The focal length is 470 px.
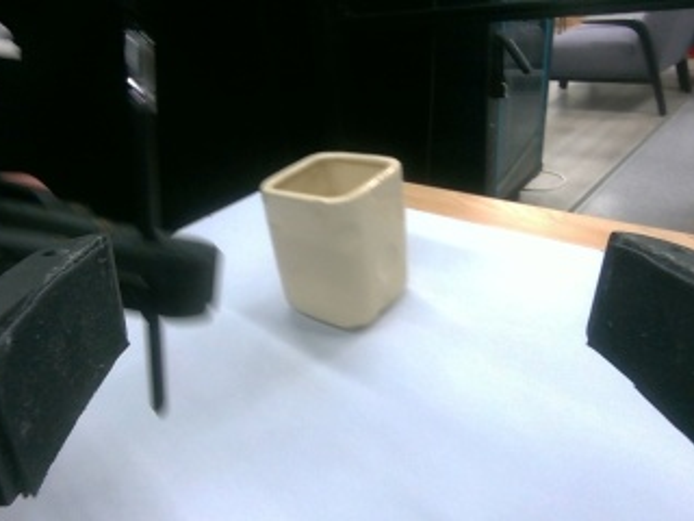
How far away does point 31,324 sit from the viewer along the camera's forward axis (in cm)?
6.1

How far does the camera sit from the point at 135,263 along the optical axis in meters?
0.15

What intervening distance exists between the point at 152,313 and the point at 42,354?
9.3cm

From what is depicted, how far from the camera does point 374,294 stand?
339 millimetres

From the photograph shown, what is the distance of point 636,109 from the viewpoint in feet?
9.79

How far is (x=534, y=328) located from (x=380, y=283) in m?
0.11

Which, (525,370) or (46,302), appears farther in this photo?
(525,370)

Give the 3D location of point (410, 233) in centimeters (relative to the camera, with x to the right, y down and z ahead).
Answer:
(6.3, -2.7, 47.4)

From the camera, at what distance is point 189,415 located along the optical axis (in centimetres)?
29.7

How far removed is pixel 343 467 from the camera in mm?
254

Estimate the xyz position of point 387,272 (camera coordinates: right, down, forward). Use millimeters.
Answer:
(29, 9, 345)

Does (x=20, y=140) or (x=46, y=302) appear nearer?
(x=46, y=302)

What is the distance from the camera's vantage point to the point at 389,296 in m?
0.36

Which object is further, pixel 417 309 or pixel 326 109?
pixel 326 109

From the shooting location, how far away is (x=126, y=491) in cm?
25.3

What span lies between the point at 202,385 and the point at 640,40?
3.24 m

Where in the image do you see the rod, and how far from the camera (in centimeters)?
[148,218], 16.0 centimeters

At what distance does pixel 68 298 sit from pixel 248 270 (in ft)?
1.24
